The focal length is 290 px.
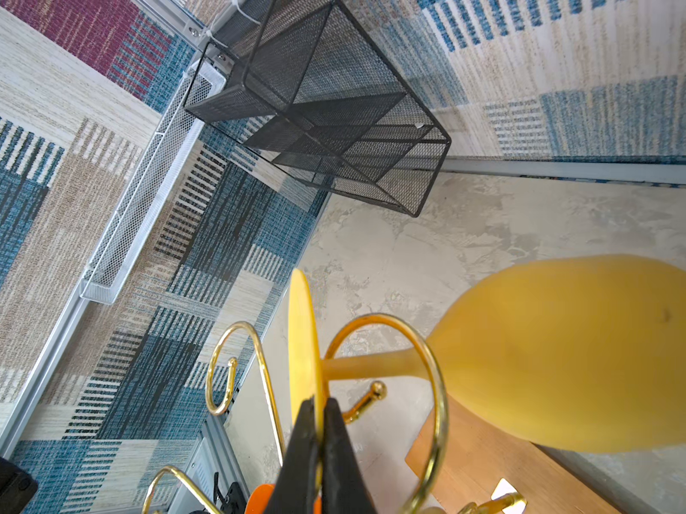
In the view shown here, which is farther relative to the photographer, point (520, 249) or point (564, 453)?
point (520, 249)

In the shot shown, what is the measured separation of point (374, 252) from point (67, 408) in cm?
72.0

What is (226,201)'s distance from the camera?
2.200 feet

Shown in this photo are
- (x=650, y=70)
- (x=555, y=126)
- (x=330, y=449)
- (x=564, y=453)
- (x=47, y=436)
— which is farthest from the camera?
(x=47, y=436)

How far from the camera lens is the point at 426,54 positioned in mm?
381

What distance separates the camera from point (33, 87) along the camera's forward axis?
1.402 feet

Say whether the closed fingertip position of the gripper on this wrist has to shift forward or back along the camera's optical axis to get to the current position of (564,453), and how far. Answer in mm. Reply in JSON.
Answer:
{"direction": "forward", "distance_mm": 226}

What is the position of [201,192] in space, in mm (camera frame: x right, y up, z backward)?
(-324, 138, -632)

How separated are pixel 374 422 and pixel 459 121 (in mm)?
460

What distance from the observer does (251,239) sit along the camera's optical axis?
2.407 feet

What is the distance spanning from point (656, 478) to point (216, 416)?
2.638ft

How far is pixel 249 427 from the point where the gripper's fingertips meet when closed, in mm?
681

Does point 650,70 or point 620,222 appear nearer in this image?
point 650,70

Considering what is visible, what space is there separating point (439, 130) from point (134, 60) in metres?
0.558

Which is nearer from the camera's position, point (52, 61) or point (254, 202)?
point (52, 61)

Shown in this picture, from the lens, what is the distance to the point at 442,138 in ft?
1.474

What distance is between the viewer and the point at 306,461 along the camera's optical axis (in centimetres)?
6.8

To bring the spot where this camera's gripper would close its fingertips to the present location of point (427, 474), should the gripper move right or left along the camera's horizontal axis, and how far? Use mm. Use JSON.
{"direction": "right", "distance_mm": 33}

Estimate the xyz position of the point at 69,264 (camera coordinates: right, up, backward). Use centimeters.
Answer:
(-52.8, -1.3, -51.3)

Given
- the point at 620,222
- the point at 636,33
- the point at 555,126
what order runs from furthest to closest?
1. the point at 555,126
2. the point at 620,222
3. the point at 636,33

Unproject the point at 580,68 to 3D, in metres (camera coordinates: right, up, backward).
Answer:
(0.239, 0.180, -0.314)

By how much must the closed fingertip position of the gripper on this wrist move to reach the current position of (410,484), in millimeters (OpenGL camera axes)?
(99, -237, -307)

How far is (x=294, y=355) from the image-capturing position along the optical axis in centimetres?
12.0

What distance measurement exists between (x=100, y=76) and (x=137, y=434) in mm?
746

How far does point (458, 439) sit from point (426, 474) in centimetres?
33.6

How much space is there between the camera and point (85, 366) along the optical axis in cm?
57.1

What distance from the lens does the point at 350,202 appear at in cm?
68.6
